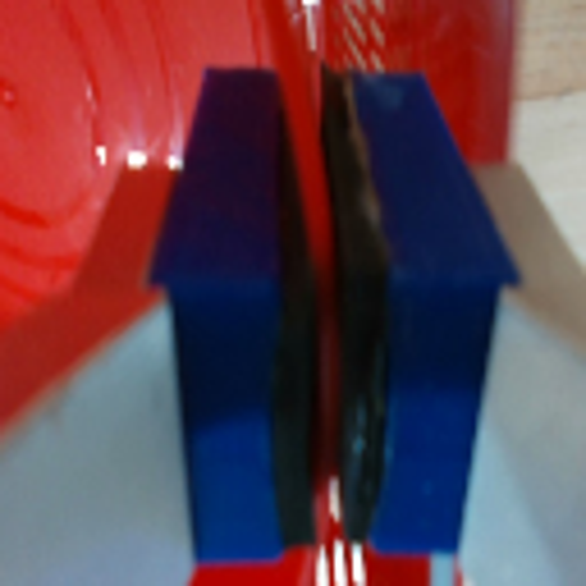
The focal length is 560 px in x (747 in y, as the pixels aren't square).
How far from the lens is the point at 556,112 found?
23.4 centimetres

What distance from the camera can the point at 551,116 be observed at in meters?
0.234

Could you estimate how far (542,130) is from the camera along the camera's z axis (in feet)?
0.774
